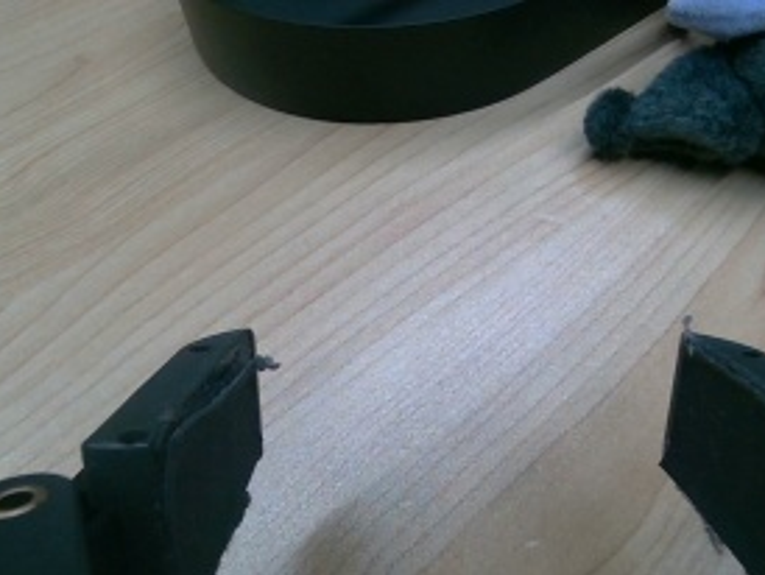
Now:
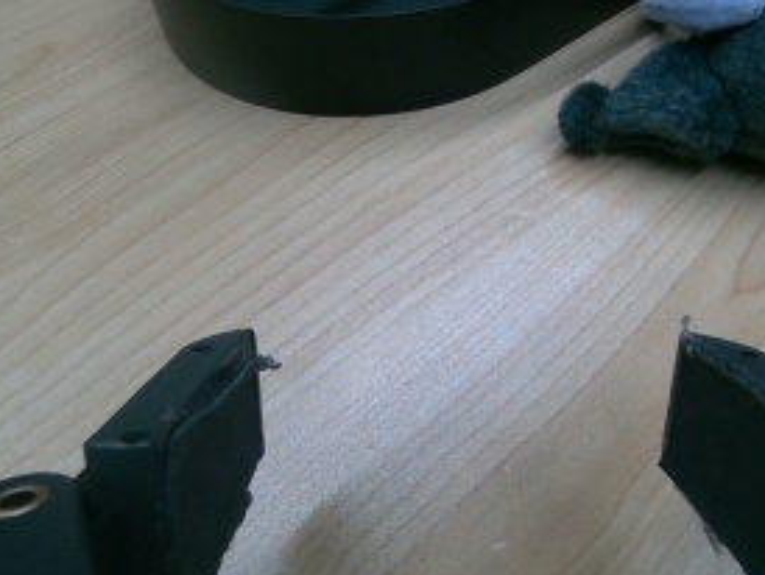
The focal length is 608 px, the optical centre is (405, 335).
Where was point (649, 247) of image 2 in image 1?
[676, 250]
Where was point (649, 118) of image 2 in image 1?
[675, 123]
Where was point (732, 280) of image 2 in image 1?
[760, 283]
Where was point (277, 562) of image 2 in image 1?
[314, 558]
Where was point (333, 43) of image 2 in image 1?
[362, 52]
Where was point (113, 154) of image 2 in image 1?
[146, 162]
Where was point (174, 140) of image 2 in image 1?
[206, 148]
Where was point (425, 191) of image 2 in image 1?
[453, 196]
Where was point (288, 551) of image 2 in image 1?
[325, 547]
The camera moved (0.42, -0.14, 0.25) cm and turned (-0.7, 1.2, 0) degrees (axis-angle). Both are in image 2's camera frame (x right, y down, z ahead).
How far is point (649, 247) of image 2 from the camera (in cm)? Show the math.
Match in image 1: (676, 250)
Lens distortion: small
Corrected for the turn = (676, 250) rotated by (0.7, -1.2, 0) degrees = (661, 243)
Parallax in x = 661 - 649 = 12 px
Pixels from centre = 661 - 405 = 256 px
Depth = (focal length * move right - pixels from centre * move ahead) / parallax = (608 * 0.42 - 256 * 0.25) / 12 = (255.36 - 64) / 12 = 191.36 / 12 = 15.9 cm
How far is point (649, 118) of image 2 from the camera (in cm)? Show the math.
Match in image 1: (675, 123)
Lens distortion: small
Corrected for the turn = (675, 123) rotated by (0.7, -1.2, 0) degrees = (661, 117)
Parallax in x = 661 - 649 = 12 px
Pixels from centre = 661 - 405 = 256 px
Depth = (focal length * move right - pixels from centre * move ahead) / parallax = (608 * 0.42 - 256 * 0.25) / 12 = (255.36 - 64) / 12 = 191.36 / 12 = 15.9 cm
